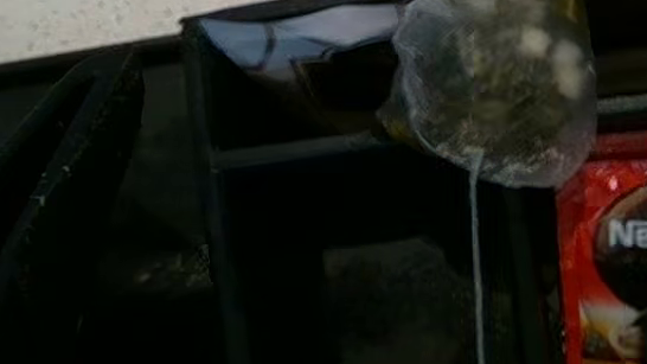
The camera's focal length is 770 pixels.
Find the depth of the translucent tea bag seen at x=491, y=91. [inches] approx. 6.7 inches
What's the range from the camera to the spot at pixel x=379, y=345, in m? approx. 0.271 metres
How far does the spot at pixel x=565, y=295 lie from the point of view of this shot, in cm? approx. 22.9 centimetres
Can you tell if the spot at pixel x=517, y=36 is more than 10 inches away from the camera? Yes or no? no
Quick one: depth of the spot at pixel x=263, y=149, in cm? approx. 21.0 centimetres
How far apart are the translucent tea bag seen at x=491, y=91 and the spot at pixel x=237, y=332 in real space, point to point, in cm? approx. 10.1 centimetres
